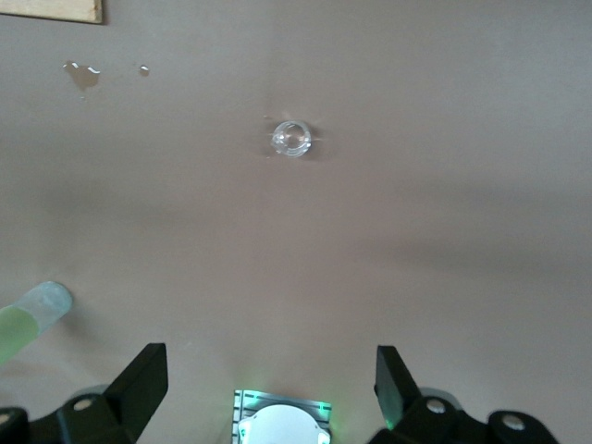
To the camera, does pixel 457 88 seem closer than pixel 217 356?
Yes

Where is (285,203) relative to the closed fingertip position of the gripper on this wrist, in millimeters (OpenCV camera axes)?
(-10, -91, 405)

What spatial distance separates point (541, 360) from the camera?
0.628 meters

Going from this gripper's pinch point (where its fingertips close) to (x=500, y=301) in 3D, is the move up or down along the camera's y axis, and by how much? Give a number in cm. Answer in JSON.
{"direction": "down", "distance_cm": 7.0}

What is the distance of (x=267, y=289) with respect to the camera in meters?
0.628

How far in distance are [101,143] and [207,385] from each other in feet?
1.638

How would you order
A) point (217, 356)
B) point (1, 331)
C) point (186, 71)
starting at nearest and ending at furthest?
point (186, 71), point (1, 331), point (217, 356)

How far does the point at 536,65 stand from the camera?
46.8 centimetres

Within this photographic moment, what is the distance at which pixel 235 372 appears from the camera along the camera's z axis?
0.704 metres

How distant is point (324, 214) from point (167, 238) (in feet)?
0.886

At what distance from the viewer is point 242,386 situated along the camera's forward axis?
0.716 metres

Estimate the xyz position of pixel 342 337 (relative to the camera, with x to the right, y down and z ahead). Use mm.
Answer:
(80, 206, 649)

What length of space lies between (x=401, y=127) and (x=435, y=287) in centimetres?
27.1

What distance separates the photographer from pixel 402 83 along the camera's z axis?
1.610ft

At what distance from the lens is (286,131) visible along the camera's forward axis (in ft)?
1.724

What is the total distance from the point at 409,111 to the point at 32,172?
61.0 centimetres

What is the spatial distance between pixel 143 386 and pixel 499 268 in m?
0.588

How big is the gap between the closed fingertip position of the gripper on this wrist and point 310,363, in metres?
0.557

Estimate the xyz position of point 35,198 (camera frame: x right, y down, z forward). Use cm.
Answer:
(-45.0, -4.3, 60.8)

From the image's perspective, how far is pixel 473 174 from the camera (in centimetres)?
52.6

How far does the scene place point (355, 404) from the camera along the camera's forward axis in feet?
2.313

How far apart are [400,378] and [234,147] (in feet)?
1.555

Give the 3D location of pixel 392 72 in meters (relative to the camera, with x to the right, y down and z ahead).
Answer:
(0.129, -0.206, 0.487)

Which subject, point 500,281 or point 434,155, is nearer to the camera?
point 434,155

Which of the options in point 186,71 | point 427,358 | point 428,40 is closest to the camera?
point 428,40

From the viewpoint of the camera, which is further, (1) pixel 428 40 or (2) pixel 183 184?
(2) pixel 183 184

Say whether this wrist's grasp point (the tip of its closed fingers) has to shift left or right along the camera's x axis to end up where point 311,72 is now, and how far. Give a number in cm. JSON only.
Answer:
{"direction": "right", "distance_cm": 2.9}
